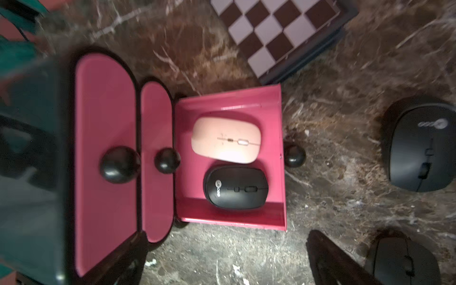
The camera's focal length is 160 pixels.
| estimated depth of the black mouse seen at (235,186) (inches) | 8.9 |
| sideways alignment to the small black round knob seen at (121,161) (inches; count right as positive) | -3.4 |
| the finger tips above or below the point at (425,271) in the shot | above |
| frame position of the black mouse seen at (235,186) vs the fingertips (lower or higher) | higher |
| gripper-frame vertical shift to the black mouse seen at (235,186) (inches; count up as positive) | -2.3 |
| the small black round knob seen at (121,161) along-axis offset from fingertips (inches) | 1.9 |
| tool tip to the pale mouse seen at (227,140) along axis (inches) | 5.9 |
